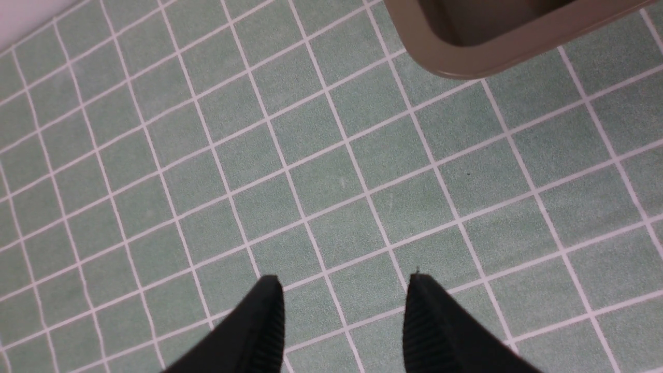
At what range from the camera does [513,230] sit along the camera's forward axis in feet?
0.95

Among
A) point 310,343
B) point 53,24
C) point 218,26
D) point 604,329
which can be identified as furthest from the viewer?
point 53,24

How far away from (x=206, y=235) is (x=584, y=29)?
0.27 m

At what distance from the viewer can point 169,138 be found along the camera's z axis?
35.8cm

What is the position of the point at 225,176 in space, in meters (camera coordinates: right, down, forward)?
(-0.079, -0.011, 0.343)

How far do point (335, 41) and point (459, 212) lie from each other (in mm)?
145

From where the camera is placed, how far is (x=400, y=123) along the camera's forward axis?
1.019 ft

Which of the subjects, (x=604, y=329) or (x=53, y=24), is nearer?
(x=604, y=329)

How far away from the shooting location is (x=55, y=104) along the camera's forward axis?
1.274ft

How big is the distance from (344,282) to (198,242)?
0.11m

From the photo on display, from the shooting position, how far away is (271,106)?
0.34 m

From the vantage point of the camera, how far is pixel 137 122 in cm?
36.6

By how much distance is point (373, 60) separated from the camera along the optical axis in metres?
0.32

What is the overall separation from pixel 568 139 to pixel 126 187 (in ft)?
1.03

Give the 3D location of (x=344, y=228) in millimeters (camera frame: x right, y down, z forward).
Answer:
(8, 25, 317)

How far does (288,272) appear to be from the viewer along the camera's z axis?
1.070 feet

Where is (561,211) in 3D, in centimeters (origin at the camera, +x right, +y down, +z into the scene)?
(13.7, 1.1, 28.2)

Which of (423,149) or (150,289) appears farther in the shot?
(150,289)

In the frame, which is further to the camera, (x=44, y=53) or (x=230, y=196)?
(x=44, y=53)

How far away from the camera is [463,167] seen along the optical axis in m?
0.30

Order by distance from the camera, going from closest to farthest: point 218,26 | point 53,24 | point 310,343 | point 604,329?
point 604,329, point 310,343, point 218,26, point 53,24

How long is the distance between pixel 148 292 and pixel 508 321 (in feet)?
0.84

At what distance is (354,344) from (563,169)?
172 millimetres
